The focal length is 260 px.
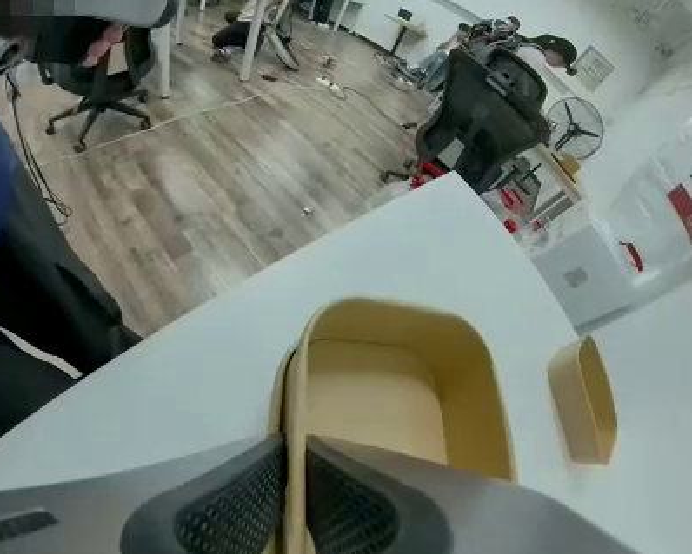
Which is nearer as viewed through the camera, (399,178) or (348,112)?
(399,178)

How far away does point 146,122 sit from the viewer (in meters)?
1.18

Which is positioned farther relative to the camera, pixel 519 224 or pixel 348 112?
pixel 348 112

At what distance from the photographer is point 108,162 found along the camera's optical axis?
971mm

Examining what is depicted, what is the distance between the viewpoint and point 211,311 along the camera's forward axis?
0.16 metres

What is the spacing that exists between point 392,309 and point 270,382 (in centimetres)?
9.0

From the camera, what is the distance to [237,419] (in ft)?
0.45

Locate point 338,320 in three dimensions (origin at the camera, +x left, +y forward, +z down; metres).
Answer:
(0.004, 0.144, 0.024)

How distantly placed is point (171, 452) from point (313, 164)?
1.72 meters

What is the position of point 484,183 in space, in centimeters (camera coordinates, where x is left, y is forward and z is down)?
(-77.4, 140.8, -52.2)

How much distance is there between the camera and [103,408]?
0.10 metres

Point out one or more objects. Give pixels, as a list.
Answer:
- matching tan container [583, 400]

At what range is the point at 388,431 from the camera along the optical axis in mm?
143

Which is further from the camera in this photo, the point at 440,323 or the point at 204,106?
the point at 204,106

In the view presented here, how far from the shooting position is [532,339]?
0.33 metres

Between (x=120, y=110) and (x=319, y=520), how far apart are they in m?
1.95

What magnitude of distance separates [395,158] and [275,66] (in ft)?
5.01

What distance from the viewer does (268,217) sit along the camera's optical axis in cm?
123.5
